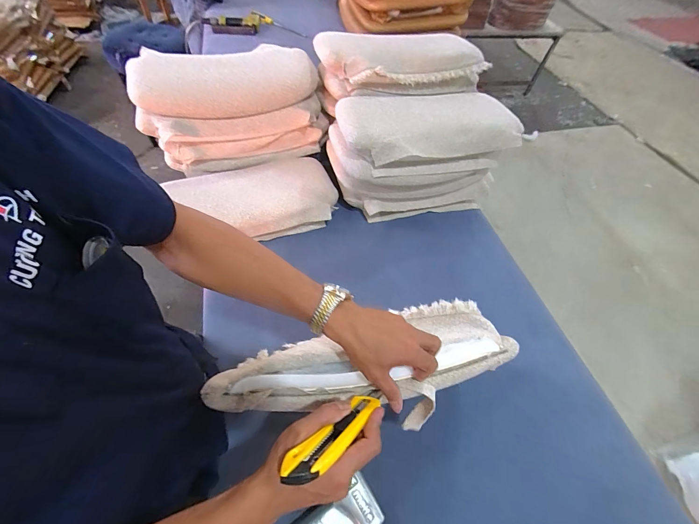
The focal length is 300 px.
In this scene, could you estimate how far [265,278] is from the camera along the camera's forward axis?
347mm

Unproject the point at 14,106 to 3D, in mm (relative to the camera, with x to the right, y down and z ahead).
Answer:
(-215, -99, 193)

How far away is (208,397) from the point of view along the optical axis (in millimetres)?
367

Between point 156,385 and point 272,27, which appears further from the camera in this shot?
point 272,27

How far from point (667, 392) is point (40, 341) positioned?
6.607ft

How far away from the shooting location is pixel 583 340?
1273 mm

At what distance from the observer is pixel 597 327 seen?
1328 millimetres

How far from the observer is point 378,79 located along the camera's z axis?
770mm

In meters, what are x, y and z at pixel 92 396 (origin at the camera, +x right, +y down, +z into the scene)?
(-0.198, 0.104, 0.233)

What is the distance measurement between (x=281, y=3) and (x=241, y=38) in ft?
1.501

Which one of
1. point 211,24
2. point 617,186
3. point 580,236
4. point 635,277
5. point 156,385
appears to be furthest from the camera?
point 617,186

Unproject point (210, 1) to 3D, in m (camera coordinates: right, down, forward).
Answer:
(-0.699, -1.306, 1.514)

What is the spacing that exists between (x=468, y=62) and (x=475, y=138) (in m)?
0.248

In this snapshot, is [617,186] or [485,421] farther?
[617,186]

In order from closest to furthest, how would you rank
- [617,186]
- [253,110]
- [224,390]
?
[224,390]
[253,110]
[617,186]

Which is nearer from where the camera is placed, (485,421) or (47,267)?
(47,267)

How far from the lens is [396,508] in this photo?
19.04 inches

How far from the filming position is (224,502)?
281 millimetres

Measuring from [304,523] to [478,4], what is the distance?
295.0cm

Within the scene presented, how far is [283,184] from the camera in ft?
2.600

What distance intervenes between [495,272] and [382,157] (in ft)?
1.299

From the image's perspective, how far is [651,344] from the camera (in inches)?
50.69

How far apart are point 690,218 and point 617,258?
1.838 ft
